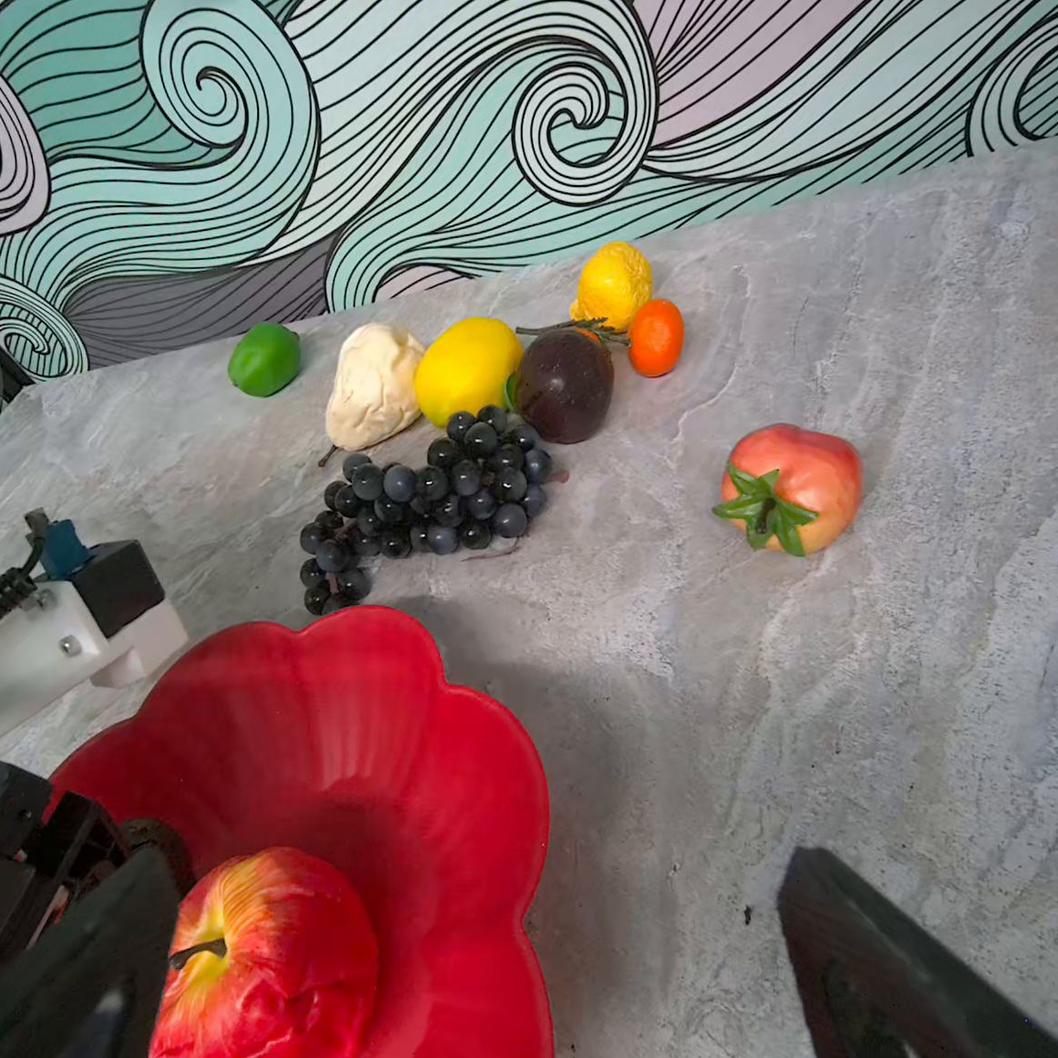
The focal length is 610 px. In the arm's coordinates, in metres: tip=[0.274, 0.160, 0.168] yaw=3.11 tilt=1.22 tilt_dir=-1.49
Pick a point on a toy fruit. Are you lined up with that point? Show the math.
Toy fruit: at (430, 496)
Going straight down, the gripper lands at: (613, 1026)
Error right in the picture ≈ -0.060 m
Error up in the picture ≈ 0.213 m
Picture right, in the arm's axes = (cos(yaw), sin(yaw)) = (cos(3.11), sin(3.11)) = (-1.000, 0.032)
Picture up, in the arm's axes = (-sin(yaw), cos(yaw)) = (-0.032, -1.000)
Move = error right * picture right + error up * picture up = -0.060 * (-1.000, 0.032) + 0.213 * (-0.032, -1.000) = (0.053, -0.215) m
Target = tip + move = (0.274, 0.160) + (0.053, -0.215) = (0.327, -0.055) m
Distance to move = sqrt(0.053^2 + (-0.215)^2) = 0.221 m
Lined up (within 0.02 m)? 0.221 >= 0.02, so no
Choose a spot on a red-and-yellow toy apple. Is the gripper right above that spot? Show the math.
Red-and-yellow toy apple: at (267, 969)
Going straight down, the gripper lands at: (613, 1026)
Error right in the picture ≈ -0.100 m
Error up in the picture ≈ 0.010 m
Picture right, in the arm's axes = (cos(yaw), sin(yaw)) = (cos(3.11), sin(3.11)) = (-1.000, 0.032)
Picture up, in the arm's axes = (-sin(yaw), cos(yaw)) = (-0.032, -1.000)
Move = error right * picture right + error up * picture up = -0.100 * (-1.000, 0.032) + 0.010 * (-0.032, -1.000) = (0.100, -0.013) m
Target = tip + move = (0.274, 0.160) + (0.100, -0.013) = (0.374, 0.147) m
Distance to move = sqrt(0.100^2 + (-0.013)^2) = 0.101 m
Lined up (within 0.02 m)? 0.101 >= 0.02, so no
